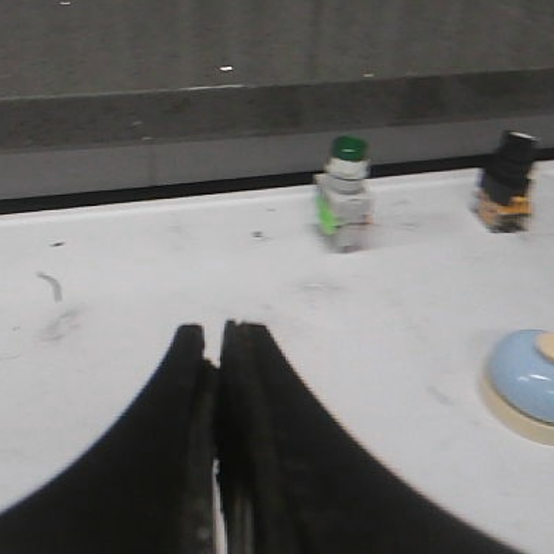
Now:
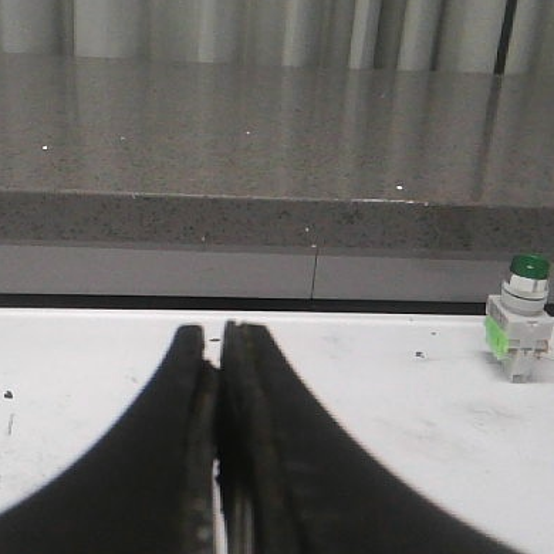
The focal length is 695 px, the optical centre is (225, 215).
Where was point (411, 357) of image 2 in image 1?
[250, 238]
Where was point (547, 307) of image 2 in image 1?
[372, 170]
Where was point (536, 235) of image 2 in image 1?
[359, 105]
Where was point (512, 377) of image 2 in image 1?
[339, 248]
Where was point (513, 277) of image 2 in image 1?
[335, 161]
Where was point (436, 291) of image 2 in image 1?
[271, 166]
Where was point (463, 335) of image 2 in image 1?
[297, 209]
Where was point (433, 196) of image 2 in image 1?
[262, 76]
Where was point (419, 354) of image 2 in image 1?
[258, 234]
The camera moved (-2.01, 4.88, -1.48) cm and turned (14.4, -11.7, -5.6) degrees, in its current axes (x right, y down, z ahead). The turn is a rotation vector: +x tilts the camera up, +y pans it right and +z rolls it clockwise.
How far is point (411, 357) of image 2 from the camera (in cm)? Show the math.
In image 1: (250, 238)
Lens distortion: small
Without the rotation = (250, 238) rotated by (-14.4, 11.7, 5.6) degrees = (388, 432)
Disparity in y = 432 - 357 = 75 px
Pixels from centre = 432 - 215 = 217 px
Depth = (focal length · move down - pixels from centre · move ahead) / disparity = (695 · 4.88 - 217 · (-1.48)) / 75 = (3391.6 - (-321.16)) / 75 = 3712.76 / 75 = 49.5 cm
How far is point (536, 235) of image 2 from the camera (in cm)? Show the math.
In image 1: (359, 105)
Lens distortion: small
Without the rotation = (359, 105) rotated by (-14.4, 11.7, 5.6) degrees = (516, 301)
Disparity in y = 301 - 235 = 66 px
Pixels from centre = 301 - 215 = 86 px
Depth = (focal length · move down - pixels from centre · move ahead) / disparity = (695 · 4.88 - 86 · (-1.48)) / 66 = (3391.6 - (-127.28)) / 66 = 3518.88 / 66 = 53.3 cm
